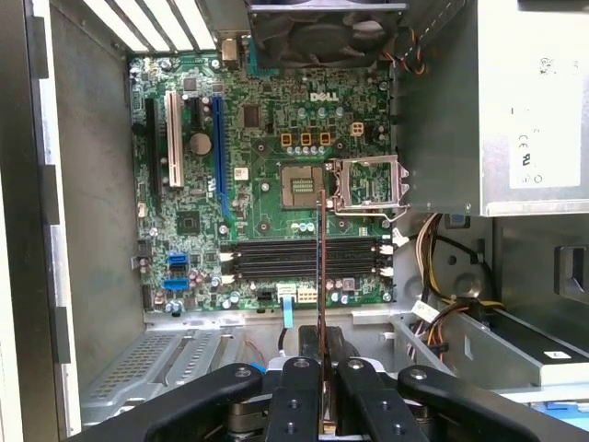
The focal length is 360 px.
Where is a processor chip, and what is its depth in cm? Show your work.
Location: (301, 181)
Edge pixels: (282, 186), (323, 186)
Size in the image = 323 - 282 = 41 px
Physical size ≈ 3.9 cm
Distance = focal length * physical size / size in the image = 360 * 3.9 / 41 = 34.2 cm
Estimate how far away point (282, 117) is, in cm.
34.4
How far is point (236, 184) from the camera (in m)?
0.347
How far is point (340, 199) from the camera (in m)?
0.345
